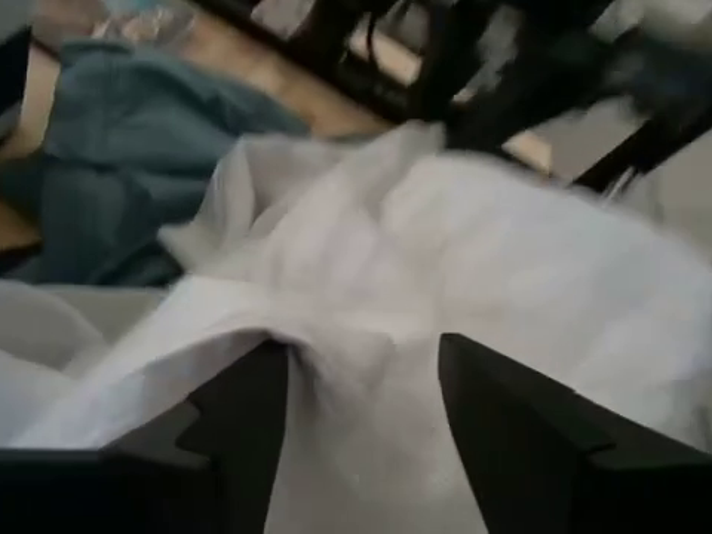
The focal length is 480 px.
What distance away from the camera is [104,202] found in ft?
0.950

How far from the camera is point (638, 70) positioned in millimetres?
209

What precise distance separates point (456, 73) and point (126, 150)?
0.723ft

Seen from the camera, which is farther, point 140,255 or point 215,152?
point 215,152

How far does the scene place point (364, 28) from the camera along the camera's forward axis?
0.552 m

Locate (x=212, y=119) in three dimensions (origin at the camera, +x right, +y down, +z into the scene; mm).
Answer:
(-109, -112, 358)

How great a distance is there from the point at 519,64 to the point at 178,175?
8.62 inches

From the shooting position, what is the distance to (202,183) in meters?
0.321

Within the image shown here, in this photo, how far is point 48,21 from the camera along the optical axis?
1.341 feet

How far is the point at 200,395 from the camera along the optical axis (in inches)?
2.86

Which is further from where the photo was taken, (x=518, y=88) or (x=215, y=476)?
(x=518, y=88)

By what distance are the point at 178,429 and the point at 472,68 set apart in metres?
0.255

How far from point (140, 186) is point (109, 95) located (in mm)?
82

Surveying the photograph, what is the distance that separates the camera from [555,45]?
229mm

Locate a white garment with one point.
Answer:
[355, 254]

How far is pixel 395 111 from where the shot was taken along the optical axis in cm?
57.3

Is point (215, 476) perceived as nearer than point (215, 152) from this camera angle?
Yes

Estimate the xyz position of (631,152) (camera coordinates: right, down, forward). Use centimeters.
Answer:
(29.5, -12.4, 54.3)
